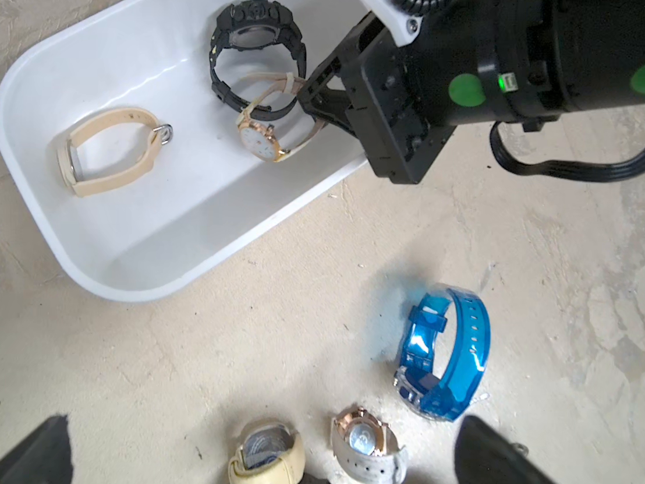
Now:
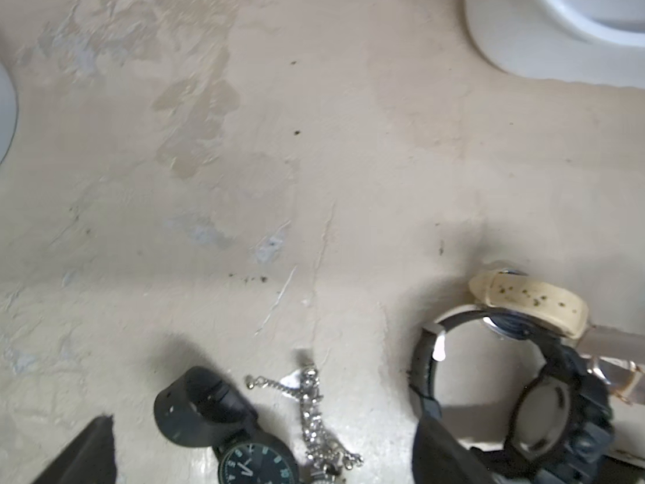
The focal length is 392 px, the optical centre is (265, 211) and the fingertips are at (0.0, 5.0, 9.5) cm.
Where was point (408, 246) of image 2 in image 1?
[173, 473]
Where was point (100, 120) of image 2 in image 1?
out of view
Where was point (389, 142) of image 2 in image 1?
[112, 404]
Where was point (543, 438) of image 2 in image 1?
out of view
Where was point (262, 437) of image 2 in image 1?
out of view
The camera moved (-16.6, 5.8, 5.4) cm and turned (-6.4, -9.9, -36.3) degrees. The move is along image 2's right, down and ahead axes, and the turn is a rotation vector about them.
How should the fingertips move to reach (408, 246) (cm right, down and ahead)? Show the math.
Match in image 1: (173, 473)
Lens distortion: small
Corrected for the turn = (173, 473) rotated by (6.4, 9.9, 36.3) degrees = (132, 332)
Shift in x = 132 − 408 = -276 px
Pixels from centre = 132 − 265 = -133 px
Depth = (focal length × move right − pixels from centre × move ahead) / shift = (392 × (-16.6) − (-133) × 5.4) / (-276) = (-6507.2 − (-718.2)) / (-276) = -5789 / (-276) = 21.0 cm
Right of the camera = (x − centre x) × depth / focal length = (408 − 265) × 21.0 / 392 = 7.7 cm
Down from the camera = (y − centre y) × depth / focal length = (246 − 211) × 21.0 / 392 = 1.9 cm
From the fingertips = (right, down, depth) − fingertips = (7.7, 1.9, 21.0) − (0.0, 5.0, 9.5) = (7.7, -3.1, 11.5) cm
Between the fingers? no
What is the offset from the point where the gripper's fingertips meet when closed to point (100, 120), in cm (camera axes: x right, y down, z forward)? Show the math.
Match in image 1: out of view, so can't triangulate
Depth ≈ 21.8 cm
Right of the camera ≈ -9.2 cm
Down from the camera ≈ -4.7 cm
From the fingertips = (right, down, depth) − fingertips = (-9.2, -4.7, 21.8) − (0.0, 5.0, 9.5) = (-9.2, -9.7, 12.3) cm
Between the fingers? no
